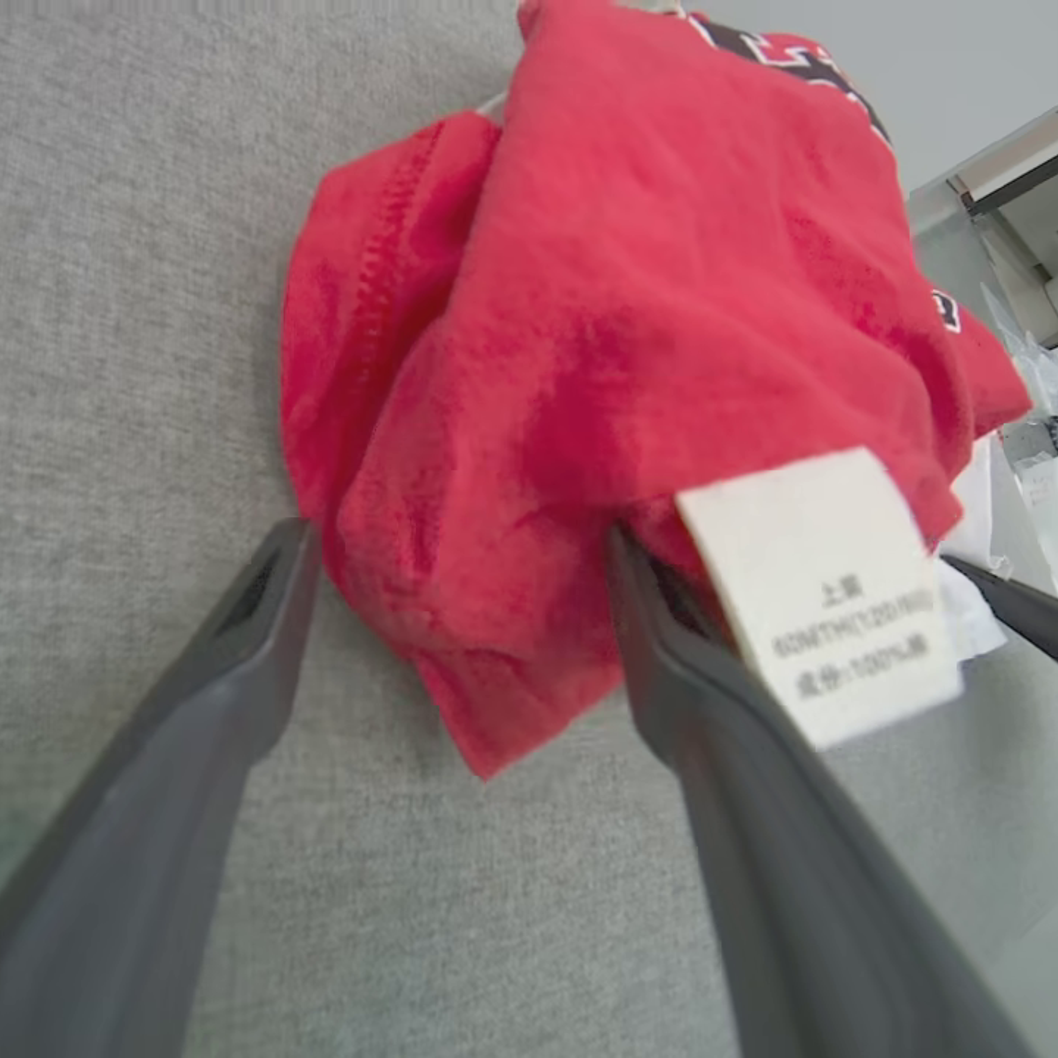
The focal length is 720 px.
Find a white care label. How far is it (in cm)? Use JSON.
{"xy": [808, 538], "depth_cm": 8.4}
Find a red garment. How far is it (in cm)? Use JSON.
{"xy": [612, 318], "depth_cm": 9.1}
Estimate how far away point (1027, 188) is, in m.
3.671
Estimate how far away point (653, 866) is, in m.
0.155
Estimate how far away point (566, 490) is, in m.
0.095
